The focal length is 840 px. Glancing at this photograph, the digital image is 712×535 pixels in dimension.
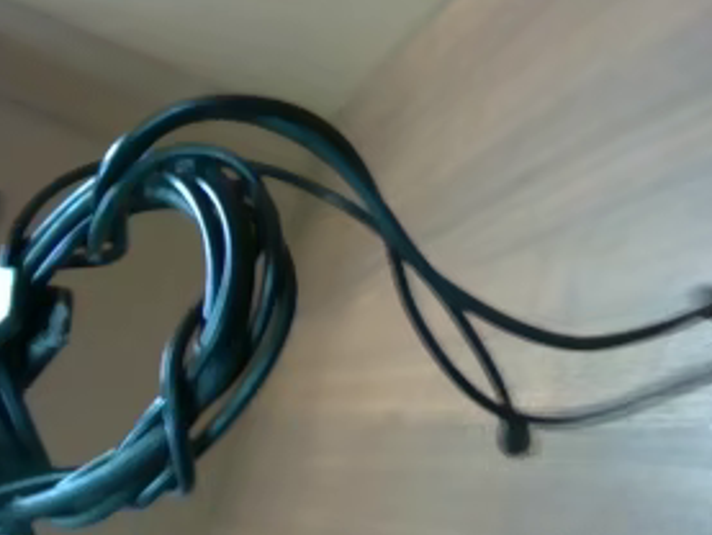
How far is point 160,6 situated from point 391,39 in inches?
9.91

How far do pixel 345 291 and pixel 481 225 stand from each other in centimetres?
25.2

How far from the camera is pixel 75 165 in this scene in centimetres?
101.3

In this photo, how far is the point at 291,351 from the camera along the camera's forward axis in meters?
0.88

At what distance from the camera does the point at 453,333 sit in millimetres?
532

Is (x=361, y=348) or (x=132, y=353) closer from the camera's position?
(x=361, y=348)

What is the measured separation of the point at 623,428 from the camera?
0.34 meters

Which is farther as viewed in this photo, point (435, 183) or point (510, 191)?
point (435, 183)

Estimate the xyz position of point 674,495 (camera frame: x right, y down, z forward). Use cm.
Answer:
(12.2, 8.7, 30.2)

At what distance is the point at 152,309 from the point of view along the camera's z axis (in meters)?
1.00

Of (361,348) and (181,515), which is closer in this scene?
(361,348)

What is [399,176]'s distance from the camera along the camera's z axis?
0.73 m

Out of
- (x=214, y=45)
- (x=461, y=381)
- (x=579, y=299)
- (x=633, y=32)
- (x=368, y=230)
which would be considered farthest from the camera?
(x=214, y=45)

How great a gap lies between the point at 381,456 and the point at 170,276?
1.688ft

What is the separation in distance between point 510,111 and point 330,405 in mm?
295

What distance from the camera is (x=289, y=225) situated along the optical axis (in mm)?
1087

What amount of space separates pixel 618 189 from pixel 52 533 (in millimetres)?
762

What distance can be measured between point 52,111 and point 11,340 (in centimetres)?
86.5

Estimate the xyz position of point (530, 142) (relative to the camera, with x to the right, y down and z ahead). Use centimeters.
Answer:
(11.0, -7.8, 51.7)

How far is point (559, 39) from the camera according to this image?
20.68 inches

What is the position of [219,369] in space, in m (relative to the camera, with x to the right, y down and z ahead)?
(-0.027, 0.021, 0.175)

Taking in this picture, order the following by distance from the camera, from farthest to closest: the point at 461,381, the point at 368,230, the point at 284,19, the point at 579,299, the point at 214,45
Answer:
the point at 214,45 > the point at 284,19 > the point at 368,230 > the point at 461,381 > the point at 579,299

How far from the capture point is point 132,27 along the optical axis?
975 mm
